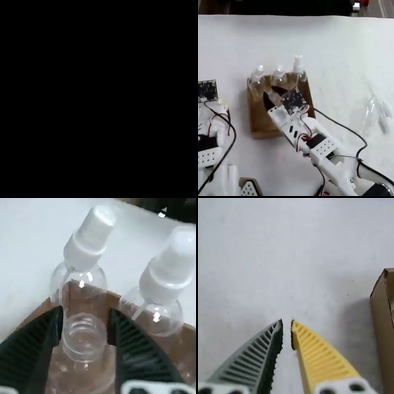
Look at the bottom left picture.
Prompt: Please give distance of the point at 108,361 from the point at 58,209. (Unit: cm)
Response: 32 centimetres

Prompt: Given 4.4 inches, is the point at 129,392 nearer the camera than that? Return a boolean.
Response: True

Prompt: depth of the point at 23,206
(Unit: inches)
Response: 17 inches

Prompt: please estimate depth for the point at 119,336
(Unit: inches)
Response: 4 inches

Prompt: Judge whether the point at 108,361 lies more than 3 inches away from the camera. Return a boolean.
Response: True

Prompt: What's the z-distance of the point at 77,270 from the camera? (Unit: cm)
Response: 15 centimetres

